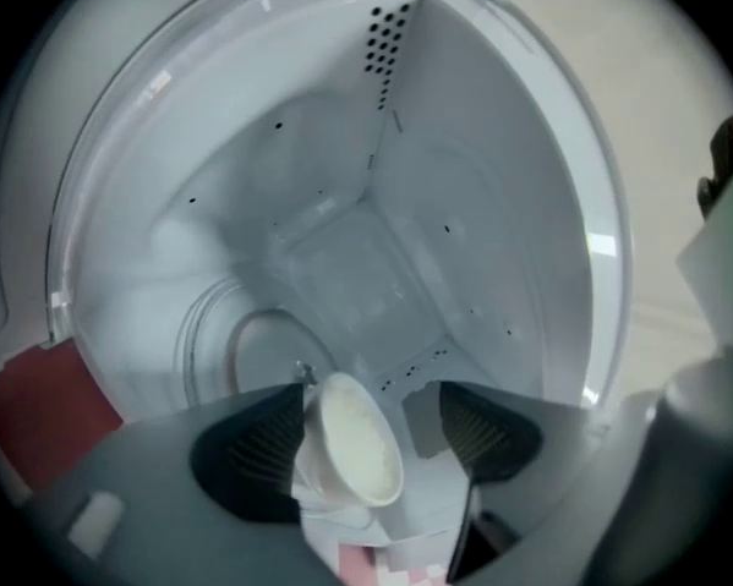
camera range to the point at (238, 357): 11.9 cm
the open microwave located at (343, 248) depth (from camera): 27.1 cm
the point at (470, 240) observed depth: 13.4 cm
direct distance the open microwave located at (343, 248)–the point at (375, 256): 5.0 cm
